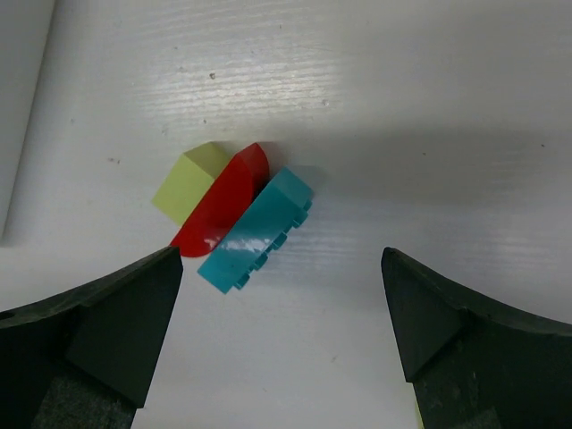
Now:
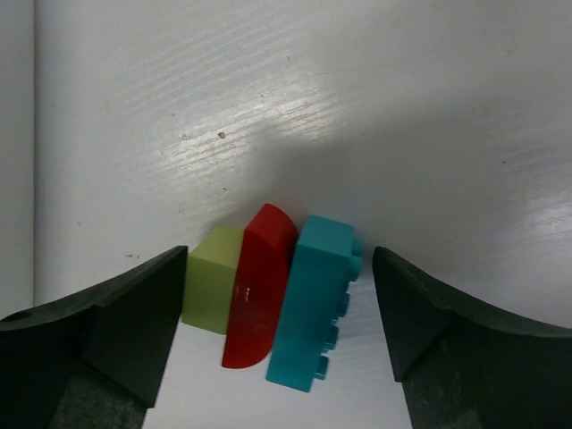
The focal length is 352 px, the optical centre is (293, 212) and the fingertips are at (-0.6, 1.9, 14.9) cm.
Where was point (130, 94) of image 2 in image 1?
[144, 20]
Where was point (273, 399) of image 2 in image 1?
[196, 289]
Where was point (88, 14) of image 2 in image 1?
out of view
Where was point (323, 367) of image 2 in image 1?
[244, 281]
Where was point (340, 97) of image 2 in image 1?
[312, 70]
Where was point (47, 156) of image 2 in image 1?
[58, 54]
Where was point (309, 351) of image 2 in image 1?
[239, 264]
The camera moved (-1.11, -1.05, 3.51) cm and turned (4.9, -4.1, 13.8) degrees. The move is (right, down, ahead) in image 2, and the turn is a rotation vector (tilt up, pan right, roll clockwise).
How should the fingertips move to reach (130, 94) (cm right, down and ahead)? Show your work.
Match in image 1: (144, 20)
Lens distortion: small, but the parallax is too slight for a reliable depth
Depth ~ 14.5 cm
Right of the camera = (x - centre x) * depth / focal length = (130 - 293) * 14.5 / 352 = -6.7 cm
Down from the camera = (y - centre y) * depth / focal length = (94 - 212) * 14.5 / 352 = -4.9 cm
Offset = (right, down, depth) - fingertips = (-6.7, -4.9, 14.5) - (-0.6, 1.9, 14.9) = (-6.1, -6.8, -0.4) cm
Is that point where the fingertips would close? no
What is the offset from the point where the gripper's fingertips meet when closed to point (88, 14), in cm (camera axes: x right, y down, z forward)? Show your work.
Match in image 1: out of view, so can't triangulate
Depth ~ 13.7 cm
Right of the camera ~ -8.1 cm
Down from the camera ~ -7.8 cm
Offset = (right, down, depth) - fingertips = (-8.1, -7.8, 13.7) - (-0.6, 1.9, 14.9) = (-7.5, -9.7, -1.2) cm
Is that point where the fingertips would close? no
